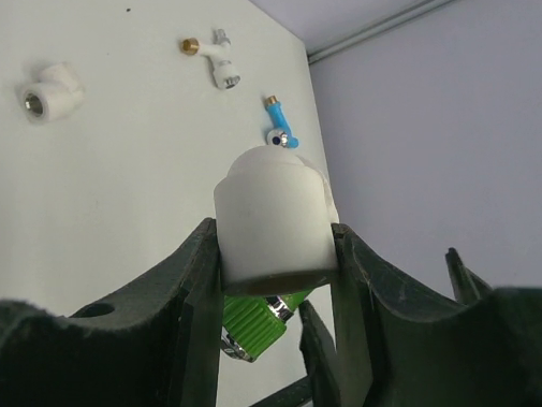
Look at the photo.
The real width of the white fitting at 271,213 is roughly 3.5 centimetres.
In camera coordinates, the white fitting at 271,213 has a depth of 12.1 centimetres.
